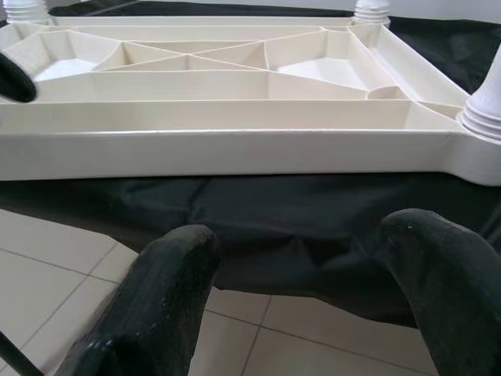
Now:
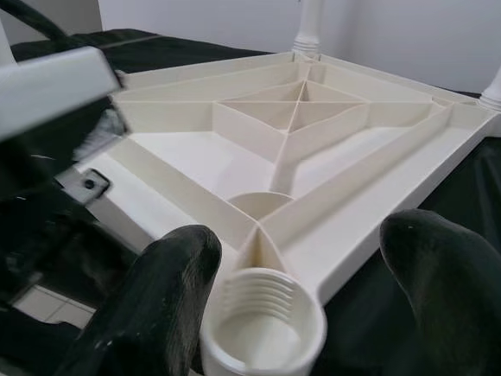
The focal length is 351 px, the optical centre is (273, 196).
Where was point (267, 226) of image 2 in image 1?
moved
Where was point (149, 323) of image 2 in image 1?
on the gripper
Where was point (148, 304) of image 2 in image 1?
on the gripper
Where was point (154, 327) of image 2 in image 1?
on the gripper
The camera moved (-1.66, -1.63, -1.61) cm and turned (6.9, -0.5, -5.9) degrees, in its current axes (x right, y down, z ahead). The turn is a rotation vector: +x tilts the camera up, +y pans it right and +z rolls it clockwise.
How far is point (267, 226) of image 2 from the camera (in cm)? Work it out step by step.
Same point in image 1: it moved, so can't triangulate
Depth ~ 18.5 cm
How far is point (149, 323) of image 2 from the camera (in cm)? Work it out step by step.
Same point in image 1: it moves with the camera, so can't triangulate
Depth ~ 5.8 cm
